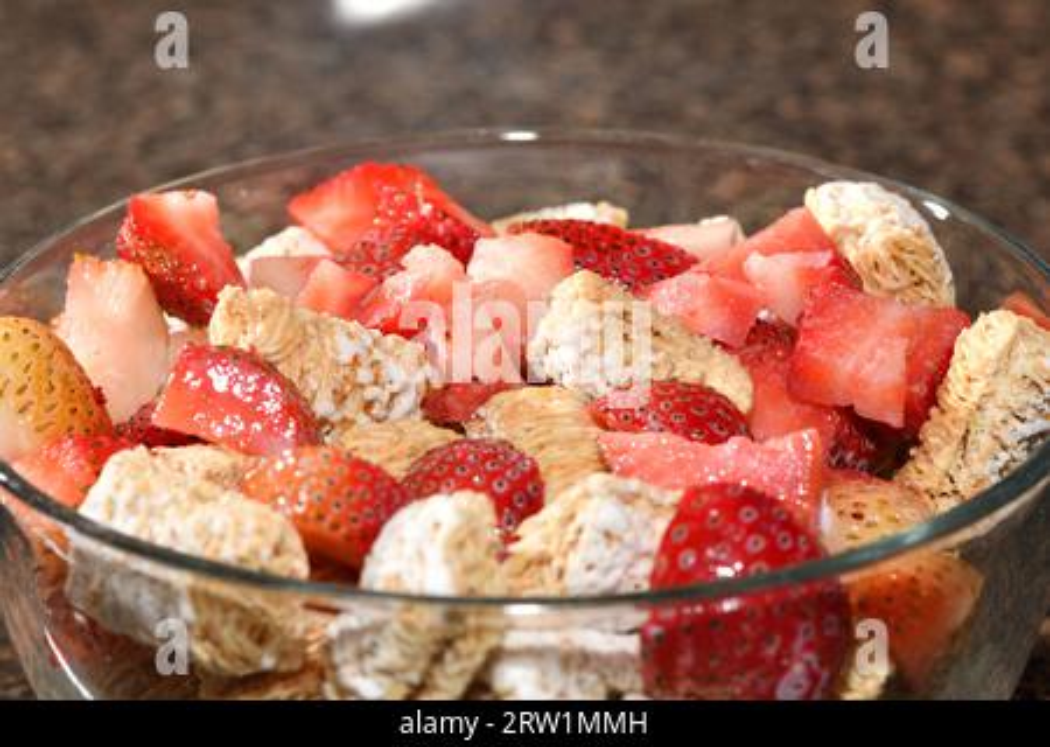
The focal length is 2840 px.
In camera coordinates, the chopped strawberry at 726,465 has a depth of 31.5 cm.
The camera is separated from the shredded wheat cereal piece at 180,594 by 28.2 cm.
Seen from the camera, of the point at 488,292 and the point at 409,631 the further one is the point at 488,292.
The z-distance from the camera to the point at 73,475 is 31.6 cm.
